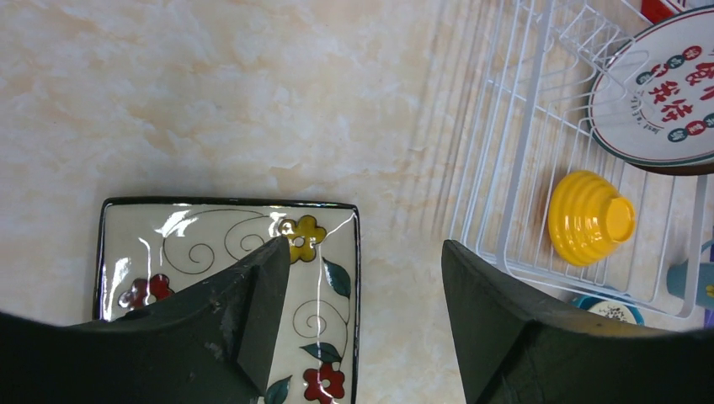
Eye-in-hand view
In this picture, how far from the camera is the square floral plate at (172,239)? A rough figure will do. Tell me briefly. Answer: The square floral plate at (172,239) sits about 30 centimeters away.
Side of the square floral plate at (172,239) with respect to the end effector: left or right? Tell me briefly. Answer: Looks like left.
